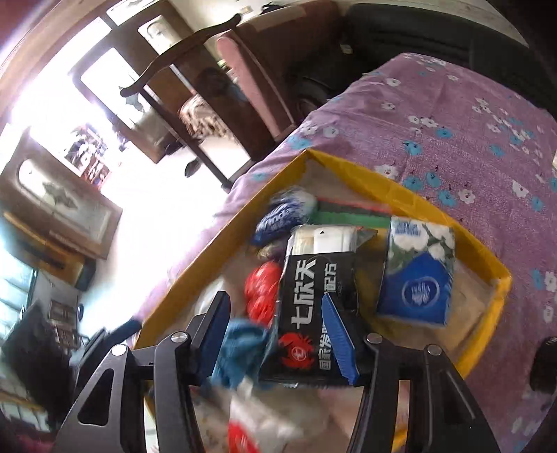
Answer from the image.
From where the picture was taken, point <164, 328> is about 8.3 inches away.
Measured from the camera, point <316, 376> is 4.0 inches away.
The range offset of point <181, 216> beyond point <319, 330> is 58.5 inches.
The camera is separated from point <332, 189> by 8.0 inches.
